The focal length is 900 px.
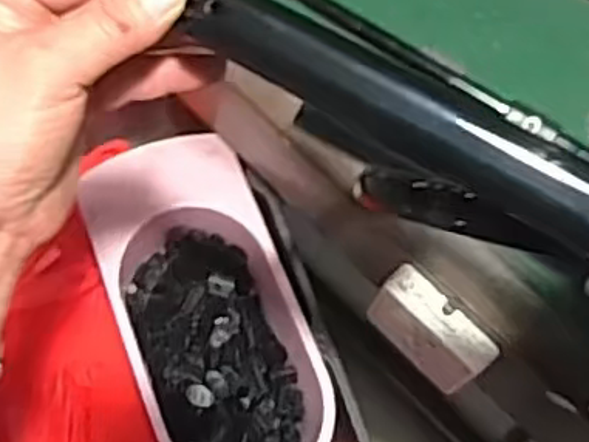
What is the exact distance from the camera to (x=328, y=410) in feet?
2.44

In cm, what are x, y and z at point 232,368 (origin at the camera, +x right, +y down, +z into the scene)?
(-5.7, 12.4, 79.4)

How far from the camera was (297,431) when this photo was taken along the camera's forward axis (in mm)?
780

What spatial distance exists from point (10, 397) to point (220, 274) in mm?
212

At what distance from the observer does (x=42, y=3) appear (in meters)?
0.30

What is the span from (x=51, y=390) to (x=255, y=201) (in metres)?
0.24

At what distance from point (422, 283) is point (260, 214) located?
16.0cm

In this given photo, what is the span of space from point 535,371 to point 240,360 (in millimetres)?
245

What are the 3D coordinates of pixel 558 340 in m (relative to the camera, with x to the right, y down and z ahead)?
(0.170, 0.076, 0.661)

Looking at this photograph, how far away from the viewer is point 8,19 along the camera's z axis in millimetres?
294

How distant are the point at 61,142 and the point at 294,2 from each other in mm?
408

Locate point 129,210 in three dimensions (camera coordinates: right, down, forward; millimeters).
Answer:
(-145, -8, 776)

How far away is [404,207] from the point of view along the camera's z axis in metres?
0.36

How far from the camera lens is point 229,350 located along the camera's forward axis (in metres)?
0.80

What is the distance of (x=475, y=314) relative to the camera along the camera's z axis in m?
0.68

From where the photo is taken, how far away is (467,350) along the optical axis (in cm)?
67.7

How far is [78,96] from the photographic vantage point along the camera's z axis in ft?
0.94
